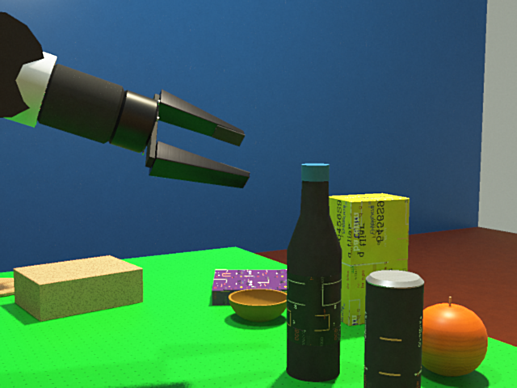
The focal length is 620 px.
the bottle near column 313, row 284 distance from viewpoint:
64.9cm
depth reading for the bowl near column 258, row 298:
91.7cm
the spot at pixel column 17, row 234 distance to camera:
379.6cm
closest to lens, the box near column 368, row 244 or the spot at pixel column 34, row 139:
the box near column 368, row 244
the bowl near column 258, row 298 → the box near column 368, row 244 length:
18.8cm
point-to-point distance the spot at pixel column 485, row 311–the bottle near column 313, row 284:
283.5cm
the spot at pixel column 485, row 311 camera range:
320.2cm
